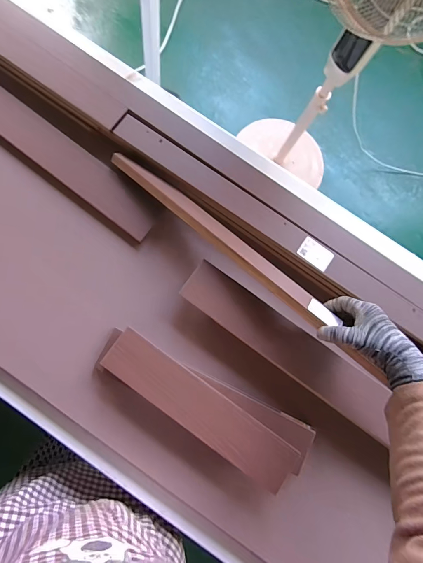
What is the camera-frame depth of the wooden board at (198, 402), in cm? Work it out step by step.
Opposite edges: (110, 341), (290, 476)
True size across the line of sight ~ 37.7 cm
Apparent size = sqrt((290 - 110)**2 + (476 - 341)**2) = 225 px
Focal length ~ 320 px
Distance = focal length * true size / apparent size = 320 * 37.7 / 225 = 53.6 cm
